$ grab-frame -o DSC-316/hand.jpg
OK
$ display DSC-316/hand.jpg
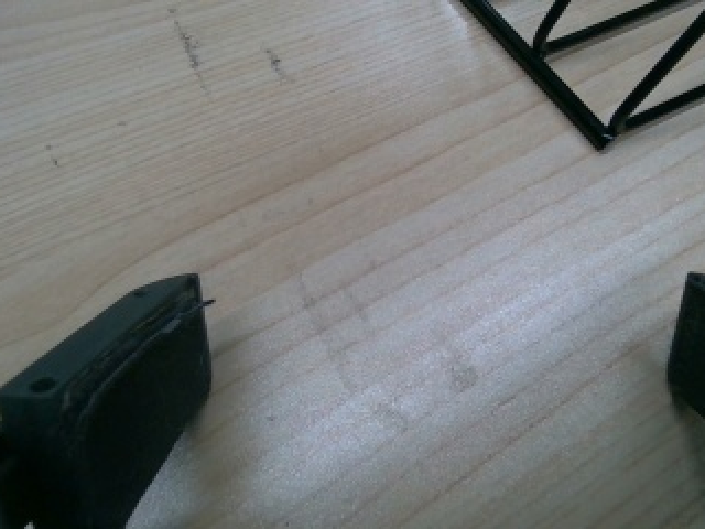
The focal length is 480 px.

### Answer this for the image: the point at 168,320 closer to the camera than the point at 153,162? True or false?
True.

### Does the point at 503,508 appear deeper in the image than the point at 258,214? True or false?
False.

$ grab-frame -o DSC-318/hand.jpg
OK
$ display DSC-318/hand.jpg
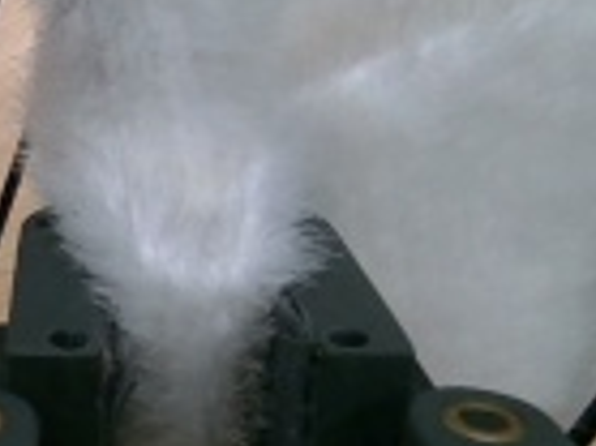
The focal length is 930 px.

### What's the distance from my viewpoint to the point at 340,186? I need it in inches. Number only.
4.5

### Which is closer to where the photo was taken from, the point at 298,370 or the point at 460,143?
point at 298,370

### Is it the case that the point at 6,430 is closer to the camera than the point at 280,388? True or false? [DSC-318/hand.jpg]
True.

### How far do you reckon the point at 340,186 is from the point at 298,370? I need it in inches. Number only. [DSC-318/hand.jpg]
1.4

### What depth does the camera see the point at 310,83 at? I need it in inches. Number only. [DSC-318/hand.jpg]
4.0

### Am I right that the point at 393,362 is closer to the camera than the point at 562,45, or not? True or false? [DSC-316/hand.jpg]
True.

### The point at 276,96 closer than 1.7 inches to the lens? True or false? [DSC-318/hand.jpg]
False.

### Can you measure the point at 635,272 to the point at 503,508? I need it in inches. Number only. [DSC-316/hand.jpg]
2.4

